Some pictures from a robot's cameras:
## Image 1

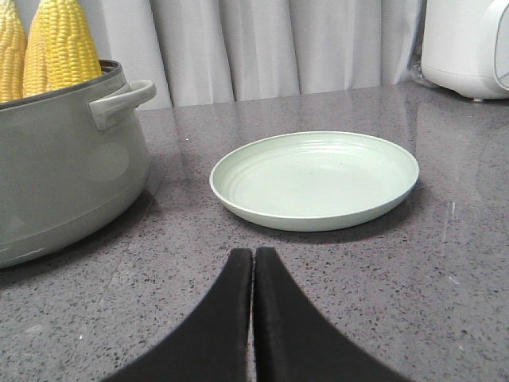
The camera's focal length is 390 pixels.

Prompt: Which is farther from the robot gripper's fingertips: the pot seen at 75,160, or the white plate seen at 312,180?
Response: the white plate

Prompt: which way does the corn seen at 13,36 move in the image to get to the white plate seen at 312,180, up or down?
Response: down

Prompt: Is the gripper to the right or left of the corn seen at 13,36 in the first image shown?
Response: right

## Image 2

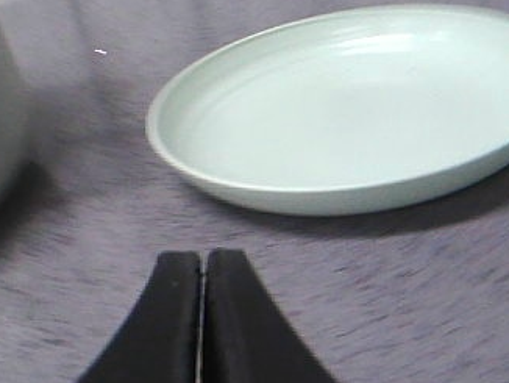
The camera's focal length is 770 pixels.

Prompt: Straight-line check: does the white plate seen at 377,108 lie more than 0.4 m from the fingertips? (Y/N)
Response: N

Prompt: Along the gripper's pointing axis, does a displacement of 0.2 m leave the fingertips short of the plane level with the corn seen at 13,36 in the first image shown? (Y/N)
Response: Y

